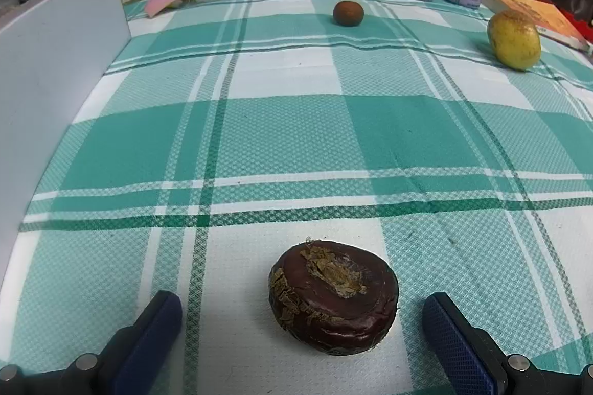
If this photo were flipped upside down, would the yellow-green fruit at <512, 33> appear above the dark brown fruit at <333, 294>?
no
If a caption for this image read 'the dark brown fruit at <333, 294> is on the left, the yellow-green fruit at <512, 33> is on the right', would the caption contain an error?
no
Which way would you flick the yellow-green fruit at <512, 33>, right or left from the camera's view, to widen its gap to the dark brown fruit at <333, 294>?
right
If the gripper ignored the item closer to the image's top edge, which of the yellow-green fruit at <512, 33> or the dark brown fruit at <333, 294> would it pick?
the dark brown fruit
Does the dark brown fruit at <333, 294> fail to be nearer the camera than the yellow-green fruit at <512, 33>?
no
